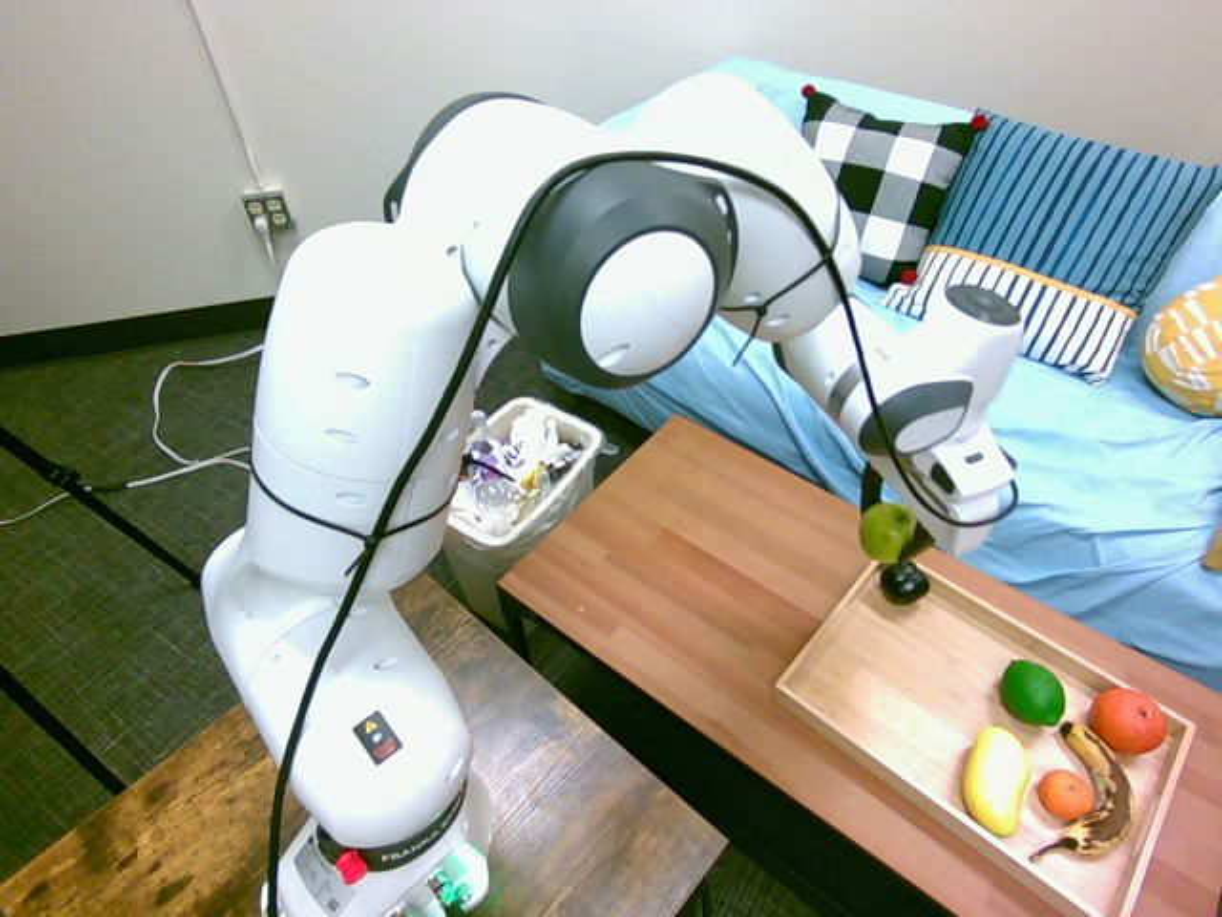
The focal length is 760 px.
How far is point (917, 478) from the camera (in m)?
0.79
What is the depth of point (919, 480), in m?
0.79
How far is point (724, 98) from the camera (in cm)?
41.0
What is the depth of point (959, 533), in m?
0.74
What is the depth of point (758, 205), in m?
0.41
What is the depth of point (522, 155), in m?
0.37
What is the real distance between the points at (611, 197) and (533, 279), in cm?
5.0
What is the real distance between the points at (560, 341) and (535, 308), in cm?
1.9
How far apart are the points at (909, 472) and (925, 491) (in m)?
0.03
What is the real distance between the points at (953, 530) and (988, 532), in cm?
3.2
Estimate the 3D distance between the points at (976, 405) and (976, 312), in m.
0.09
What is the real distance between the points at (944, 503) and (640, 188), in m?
0.56
